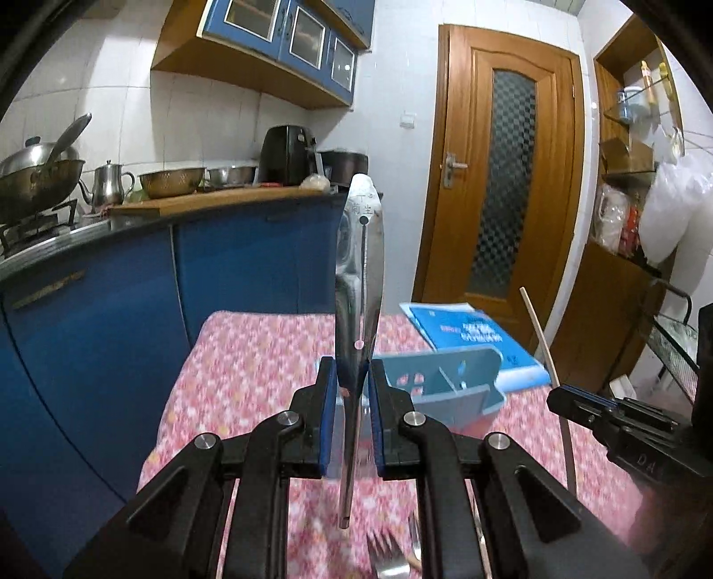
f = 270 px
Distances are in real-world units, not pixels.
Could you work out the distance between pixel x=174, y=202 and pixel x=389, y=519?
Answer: 60.9 centimeters
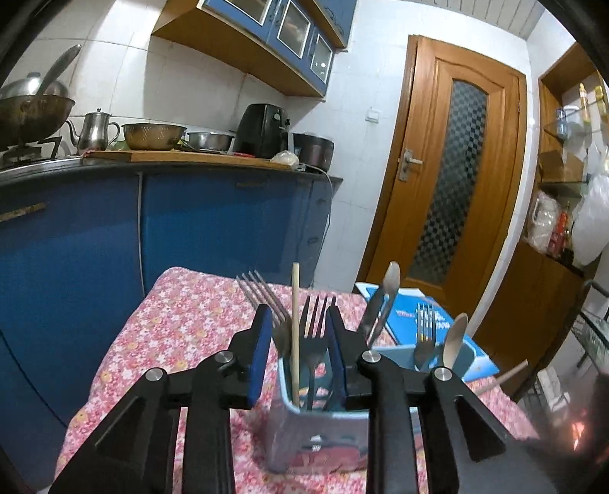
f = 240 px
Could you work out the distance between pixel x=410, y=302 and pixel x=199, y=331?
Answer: 43.2 centimeters
